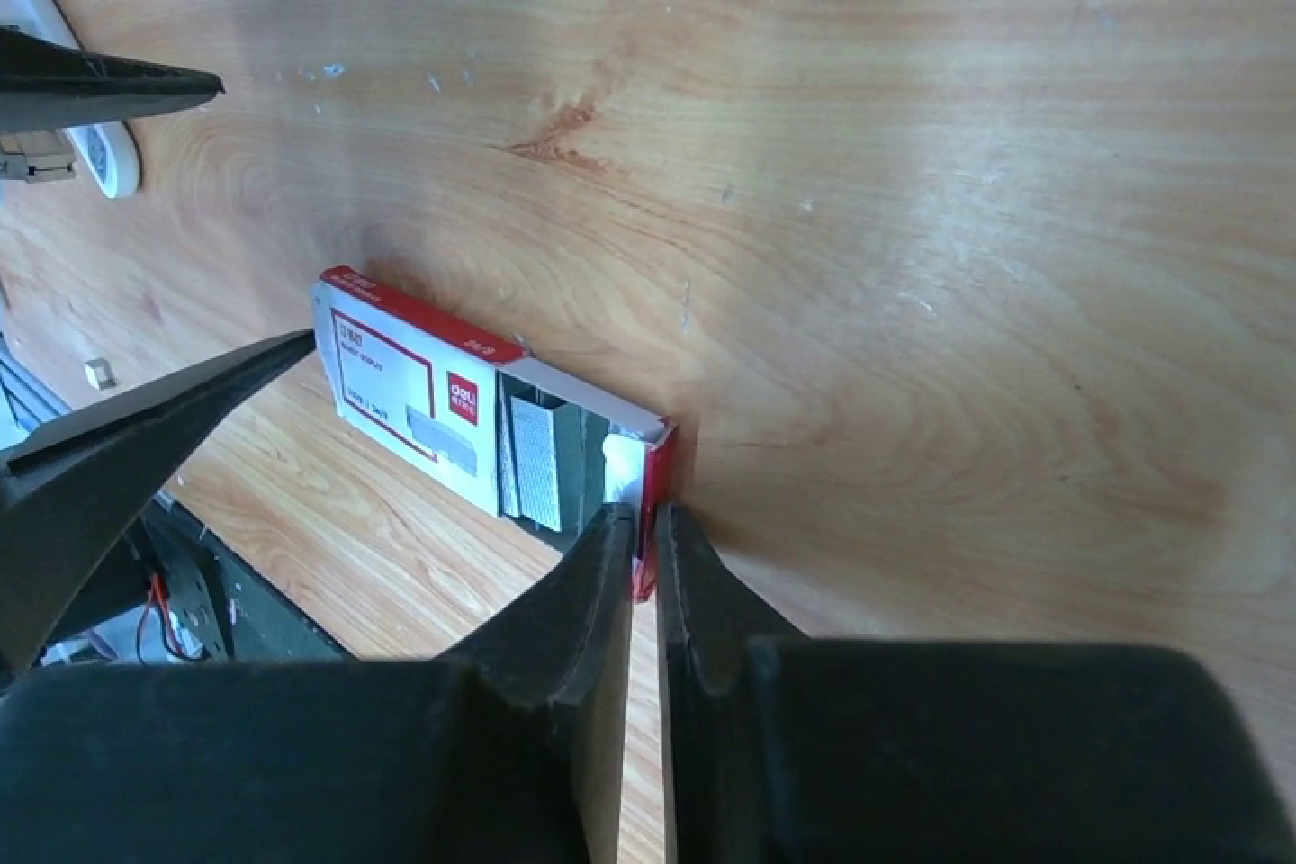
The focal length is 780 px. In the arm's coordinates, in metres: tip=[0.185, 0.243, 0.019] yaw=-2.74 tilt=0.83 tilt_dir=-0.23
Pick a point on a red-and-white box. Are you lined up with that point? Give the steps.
Red-and-white box: at (537, 445)
Where the gripper would land if lowered straight down: (647, 501)
Offset right in the picture ≈ -0.020 m
Offset up in the picture ≈ 0.011 m
Picture right, in the arm's axes = (cos(yaw), sin(yaw)) = (cos(-2.74), sin(-2.74)) = (-0.920, -0.391)
Picture up, in the arm's axes = (-sin(yaw), cos(yaw)) = (0.391, -0.920)
Move = offset right × picture right + offset up × picture up = -0.020 × (-0.920, -0.391) + 0.011 × (0.391, -0.920) = (0.023, -0.002) m
Target = tip + move = (0.185, 0.243) + (0.023, -0.002) = (0.208, 0.241) m
Length of the move = √(0.023² + (-0.002)²) = 0.023 m
Lined up (within 0.02 m)? 0.023 ≥ 0.02, so no
